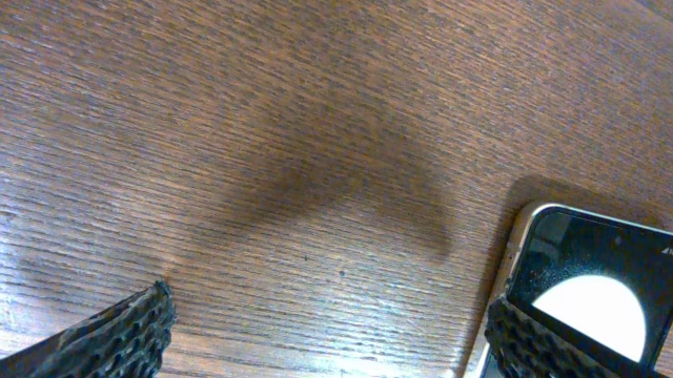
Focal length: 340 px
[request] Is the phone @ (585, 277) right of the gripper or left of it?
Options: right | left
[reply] right
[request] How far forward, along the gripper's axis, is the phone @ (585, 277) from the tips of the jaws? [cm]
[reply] 2.4 cm
